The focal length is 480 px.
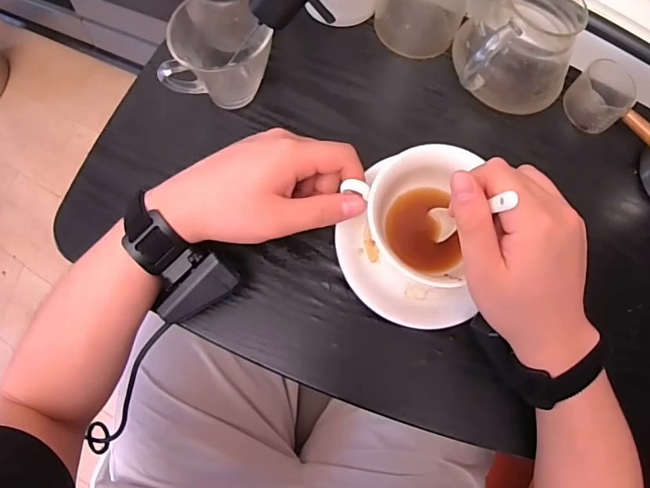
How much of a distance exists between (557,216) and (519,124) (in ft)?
0.67

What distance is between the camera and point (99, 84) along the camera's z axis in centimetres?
112.5

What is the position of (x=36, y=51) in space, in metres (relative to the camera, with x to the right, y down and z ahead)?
(-0.898, -0.528, 1.170)

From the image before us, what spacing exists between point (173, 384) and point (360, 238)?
0.27 metres

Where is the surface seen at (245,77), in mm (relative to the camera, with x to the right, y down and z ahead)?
(-73, -142, 397)

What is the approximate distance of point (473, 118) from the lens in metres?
0.43

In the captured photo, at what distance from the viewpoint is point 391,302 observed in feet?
1.20

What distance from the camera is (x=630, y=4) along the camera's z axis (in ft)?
1.47

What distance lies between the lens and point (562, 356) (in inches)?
10.75

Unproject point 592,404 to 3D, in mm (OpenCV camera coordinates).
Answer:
(177, 116, 279)

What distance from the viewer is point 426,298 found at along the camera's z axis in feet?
1.23

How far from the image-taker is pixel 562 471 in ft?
0.97

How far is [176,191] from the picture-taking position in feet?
1.07

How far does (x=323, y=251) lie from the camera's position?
0.39 metres
